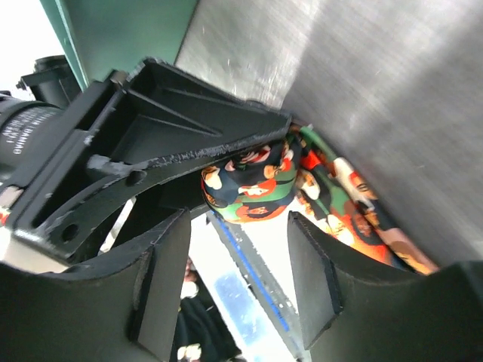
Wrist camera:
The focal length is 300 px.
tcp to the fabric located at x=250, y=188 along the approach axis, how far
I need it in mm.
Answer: 9 millimetres.
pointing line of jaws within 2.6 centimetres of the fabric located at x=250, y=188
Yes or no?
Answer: Yes.
